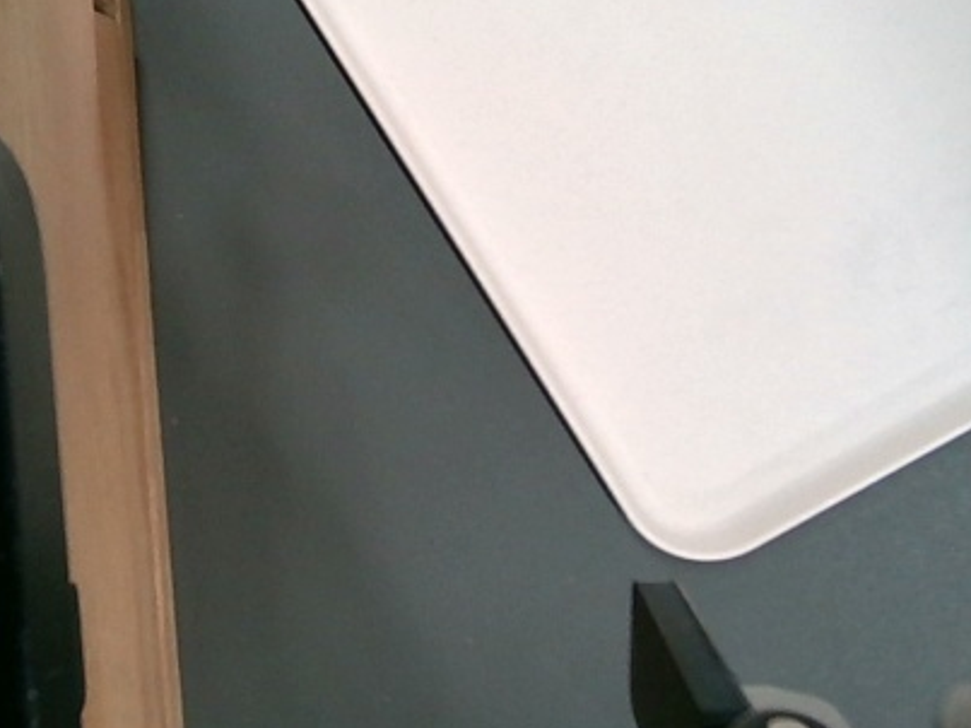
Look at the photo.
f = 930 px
Tool tip moves 120 mm along its heading. Still short of the nearby cream plastic tray at [709, 112] afterwards? Write 1 for yes and 0 for no. 1
What horizontal-and-vertical displacement aligns the gripper with the nearby cream plastic tray at [709, 112]? 125 mm to the right; 91 mm up
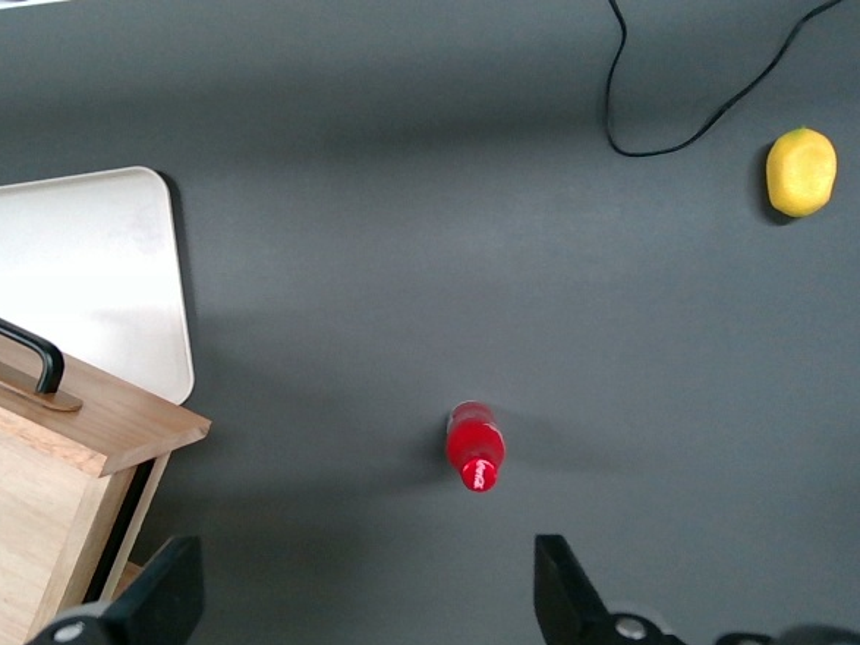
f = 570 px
Tool tip moves 370 mm along its heading. Still short of the handle at [19, 336] afterwards? Write 1 for yes and 0 for no. 0
What horizontal-and-vertical displacement aligns the gripper with the handle at [19, 336]? 244 mm to the left; 35 mm up
